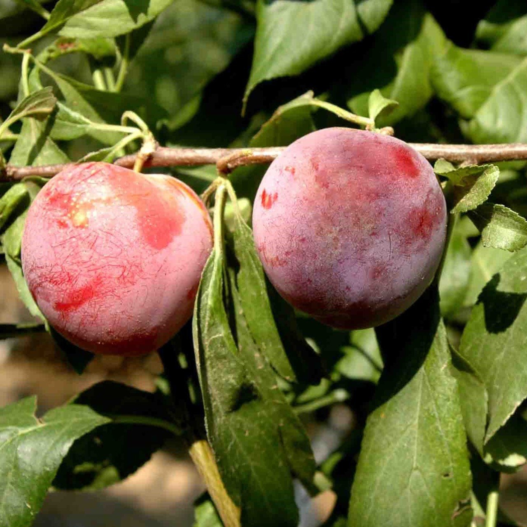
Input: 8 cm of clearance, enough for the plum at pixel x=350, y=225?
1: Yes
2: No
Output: 1
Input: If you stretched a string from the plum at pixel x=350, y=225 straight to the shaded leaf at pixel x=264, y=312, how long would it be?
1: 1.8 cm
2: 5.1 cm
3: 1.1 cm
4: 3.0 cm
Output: 2
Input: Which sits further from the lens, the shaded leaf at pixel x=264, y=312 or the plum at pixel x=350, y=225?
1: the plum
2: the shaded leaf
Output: 2
